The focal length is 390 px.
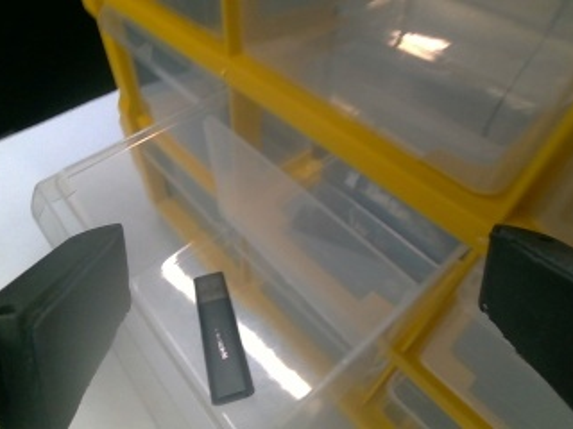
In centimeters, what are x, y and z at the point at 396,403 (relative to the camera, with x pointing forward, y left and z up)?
(21.9, -6.1, -10.5)

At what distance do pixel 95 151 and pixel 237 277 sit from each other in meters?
0.253

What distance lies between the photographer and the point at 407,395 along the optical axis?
19.8 centimetres

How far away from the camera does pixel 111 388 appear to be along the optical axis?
0.276 metres

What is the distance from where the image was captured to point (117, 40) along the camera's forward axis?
22.5cm

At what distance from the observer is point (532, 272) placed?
0.078 m

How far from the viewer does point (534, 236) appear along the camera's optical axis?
8.4 centimetres

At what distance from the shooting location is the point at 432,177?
0.124 meters

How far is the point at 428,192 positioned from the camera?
12.2cm

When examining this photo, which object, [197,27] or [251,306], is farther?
[251,306]

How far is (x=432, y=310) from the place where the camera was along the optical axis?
151 mm

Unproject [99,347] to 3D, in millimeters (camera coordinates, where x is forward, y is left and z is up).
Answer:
(78, 38, -27)

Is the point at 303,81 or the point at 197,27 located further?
the point at 197,27

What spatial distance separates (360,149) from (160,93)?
174mm

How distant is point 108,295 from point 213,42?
135 millimetres

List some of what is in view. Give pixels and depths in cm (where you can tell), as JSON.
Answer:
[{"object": "drawer", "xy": [160, 233]}, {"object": "stick", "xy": [222, 349], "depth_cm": 17.8}]

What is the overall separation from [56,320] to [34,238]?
35.7 cm

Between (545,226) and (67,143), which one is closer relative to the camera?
(545,226)
